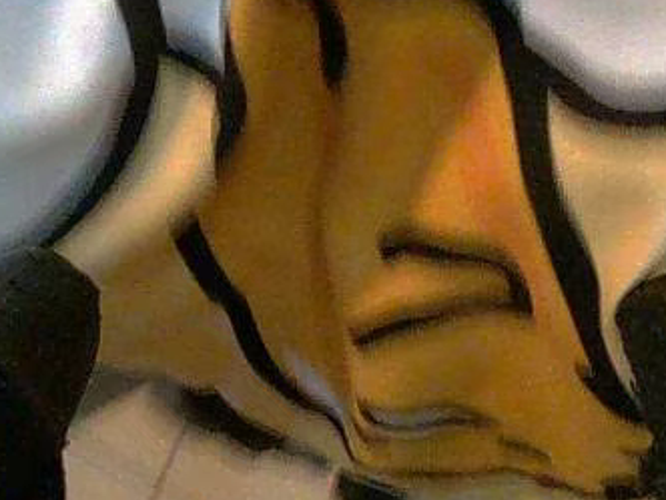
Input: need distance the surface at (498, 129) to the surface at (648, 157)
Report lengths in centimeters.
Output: 1.9 cm
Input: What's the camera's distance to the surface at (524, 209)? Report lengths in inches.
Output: 4.5 in
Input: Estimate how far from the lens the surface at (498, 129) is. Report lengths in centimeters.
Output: 10.9 cm
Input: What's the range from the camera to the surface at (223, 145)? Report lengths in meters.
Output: 0.123 m
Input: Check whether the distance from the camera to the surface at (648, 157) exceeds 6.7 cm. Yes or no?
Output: yes
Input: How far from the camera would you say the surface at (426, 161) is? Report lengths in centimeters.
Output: 12.1 cm
